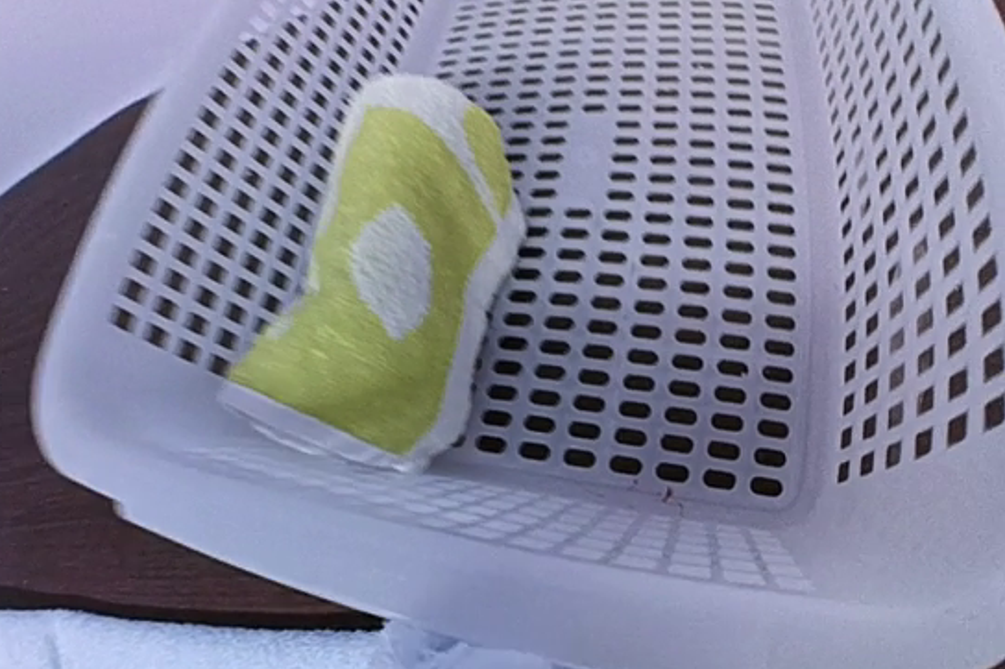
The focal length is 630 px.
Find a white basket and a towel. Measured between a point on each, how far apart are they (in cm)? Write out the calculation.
White basket: at (721, 481), depth ≈ 18.7 cm
Towel: at (361, 376), depth ≈ 18.1 cm
Offset in the image plane ≈ 11.9 cm
Depth offset = 18.7 - 18.1 = 0.6 cm
Straight-line distance = √(offset in the image plane² + depth offset²) = √(11.9² + 0.6²) = 11.9 cm
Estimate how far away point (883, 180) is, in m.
0.148
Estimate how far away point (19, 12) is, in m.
0.343
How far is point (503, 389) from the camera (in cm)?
22.3
